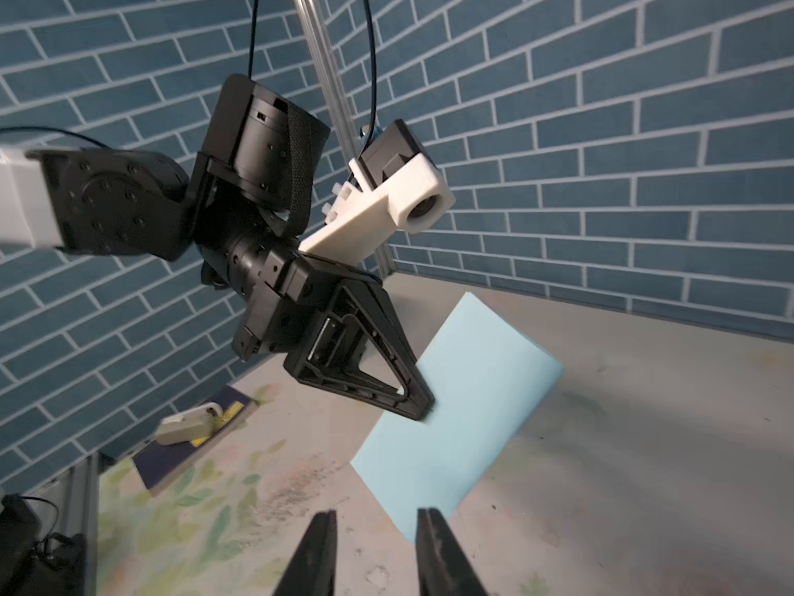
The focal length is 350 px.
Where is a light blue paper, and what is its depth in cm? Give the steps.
Location: (489, 371)
Endpoints: (382, 505), (516, 330)
Apparent size = sqrt((516 - 382)**2 + (505 - 330)**2) = 220 px
True size ~ 11.1 cm
Depth = focal length * true size / apparent size = 350 * 11.1 / 220 = 17.7 cm
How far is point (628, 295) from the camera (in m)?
0.519
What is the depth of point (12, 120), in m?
0.498
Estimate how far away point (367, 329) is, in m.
0.197
